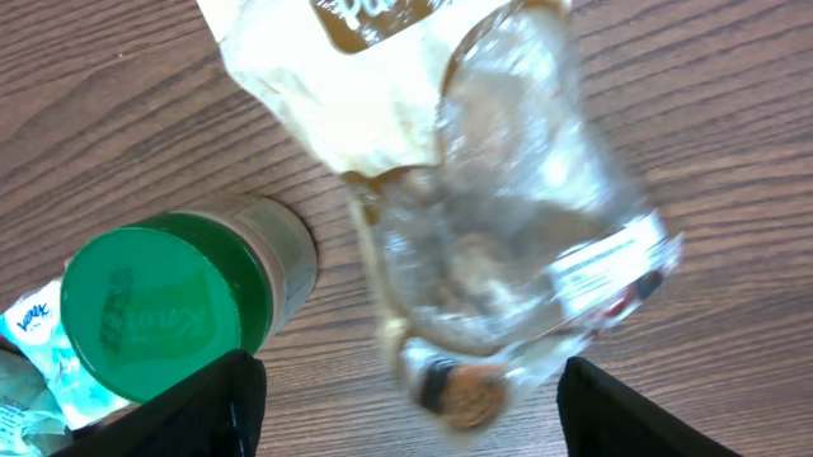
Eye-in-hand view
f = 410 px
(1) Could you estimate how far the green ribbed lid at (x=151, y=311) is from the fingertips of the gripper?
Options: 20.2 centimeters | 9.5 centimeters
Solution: 9.5 centimeters
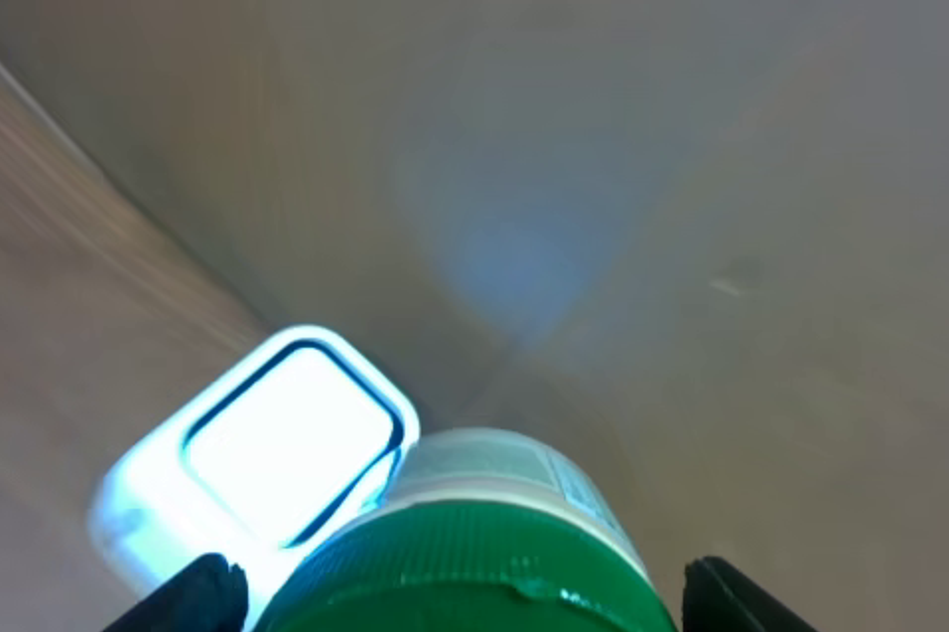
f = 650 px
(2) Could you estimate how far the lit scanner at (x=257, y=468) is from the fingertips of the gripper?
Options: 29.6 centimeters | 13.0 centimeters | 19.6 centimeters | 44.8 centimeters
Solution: 19.6 centimeters
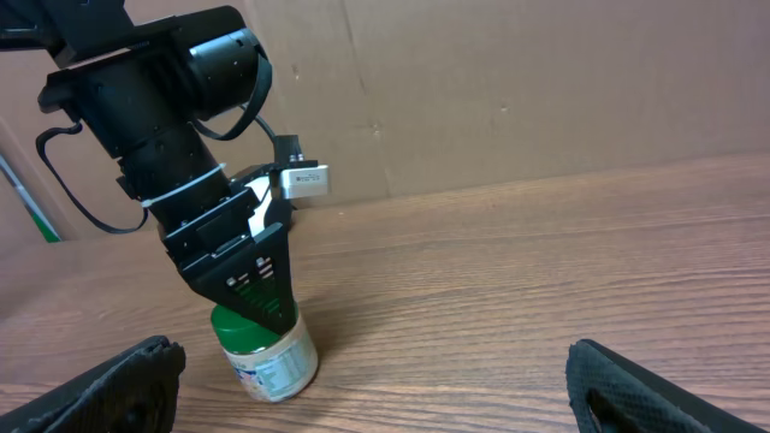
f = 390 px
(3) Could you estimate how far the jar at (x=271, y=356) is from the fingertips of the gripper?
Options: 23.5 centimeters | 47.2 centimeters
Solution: 23.5 centimeters
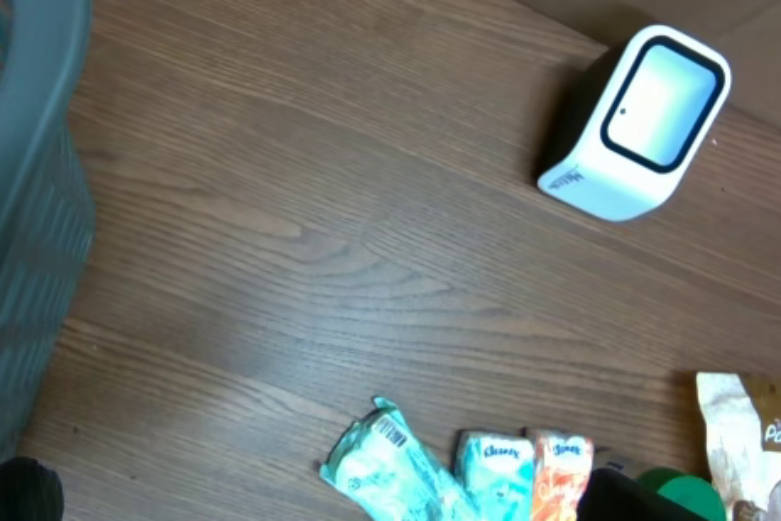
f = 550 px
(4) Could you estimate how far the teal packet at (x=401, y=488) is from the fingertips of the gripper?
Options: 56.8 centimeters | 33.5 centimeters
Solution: 33.5 centimeters
